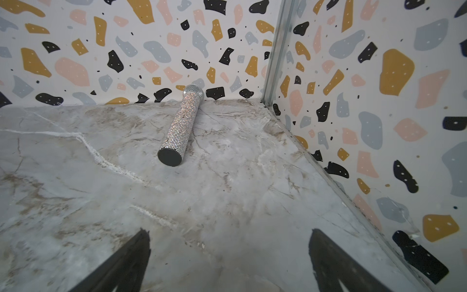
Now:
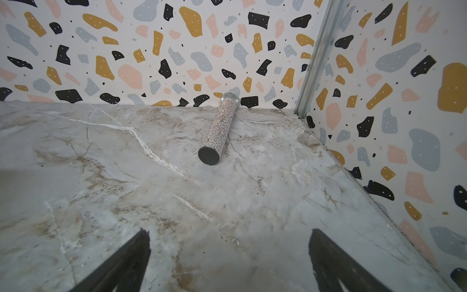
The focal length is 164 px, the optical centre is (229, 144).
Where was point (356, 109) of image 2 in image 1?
[315, 95]
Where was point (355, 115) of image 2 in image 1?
[314, 101]
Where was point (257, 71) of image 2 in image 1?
[220, 61]
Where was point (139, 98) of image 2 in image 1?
[88, 96]
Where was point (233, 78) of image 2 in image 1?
[195, 69]
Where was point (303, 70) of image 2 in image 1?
[265, 58]
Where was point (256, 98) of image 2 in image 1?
[222, 88]
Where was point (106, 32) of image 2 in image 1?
[29, 18]
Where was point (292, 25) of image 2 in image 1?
[250, 10]
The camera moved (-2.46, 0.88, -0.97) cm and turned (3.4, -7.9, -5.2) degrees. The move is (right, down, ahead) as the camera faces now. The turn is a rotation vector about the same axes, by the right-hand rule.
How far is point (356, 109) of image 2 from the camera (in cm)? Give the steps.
Same point in image 1: (315, 95)
Lens distortion: small
Corrected for the turn = (315, 95) rotated by (-3.4, 7.9, 5.2) degrees = (349, 111)
Parallax in x = 349 − 356 = -7 px, too small to triangulate
Depth ≈ 35.8 cm
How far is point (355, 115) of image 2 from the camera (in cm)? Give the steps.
Same point in image 1: (314, 101)
Lens distortion: small
Corrected for the turn = (314, 101) rotated by (-3.4, 7.9, 5.2) degrees = (347, 117)
Parallax in x = 347 − 355 = -8 px, too small to triangulate
Depth ≈ 36.0 cm
